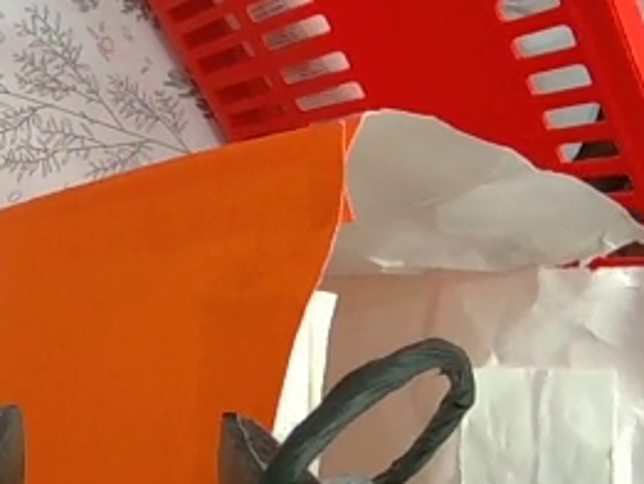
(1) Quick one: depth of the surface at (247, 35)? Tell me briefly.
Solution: 456 mm, roughly.
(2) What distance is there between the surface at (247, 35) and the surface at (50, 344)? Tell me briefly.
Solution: Best guess: 222 mm.
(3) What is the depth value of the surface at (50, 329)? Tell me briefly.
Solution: About 280 mm.
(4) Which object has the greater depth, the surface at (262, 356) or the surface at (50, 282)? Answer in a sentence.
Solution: The farther one is the surface at (50, 282).
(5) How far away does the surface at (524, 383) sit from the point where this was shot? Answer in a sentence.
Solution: It's about 285 mm away.
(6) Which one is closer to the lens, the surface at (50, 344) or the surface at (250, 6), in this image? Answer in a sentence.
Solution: The surface at (50, 344) is nearer the lens.
